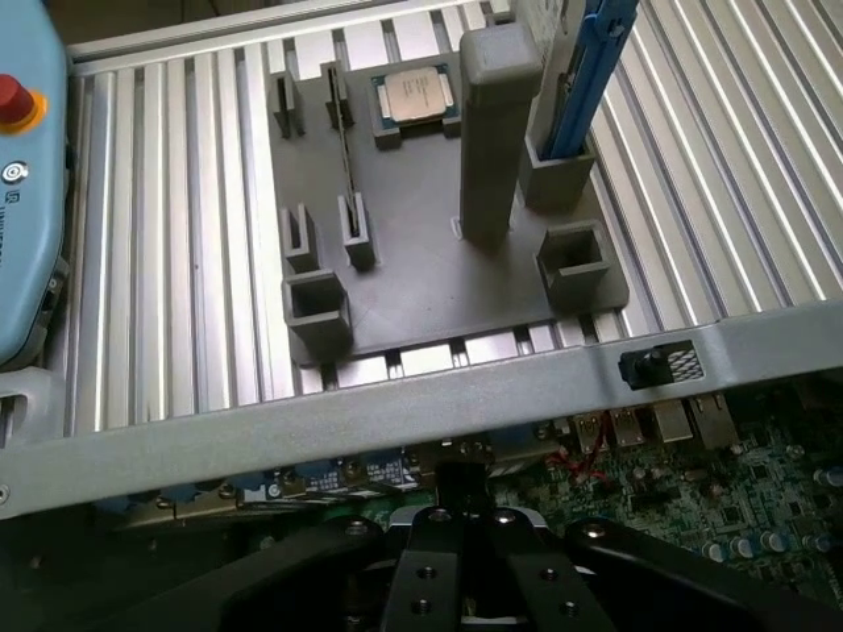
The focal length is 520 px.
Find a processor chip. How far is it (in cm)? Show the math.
Position in the image: (411, 95)
Edges: (381, 102), (449, 88)
Apparent size = √((449 - 381)² + (102 - 88)²) = 69 px
Physical size ≈ 4.8 cm
Distance = focal length · physical size / apparent size = 520 · 4.8 / 69 = 36.2 cm
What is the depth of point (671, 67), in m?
0.378
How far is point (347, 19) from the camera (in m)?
0.410
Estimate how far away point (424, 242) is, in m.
0.331
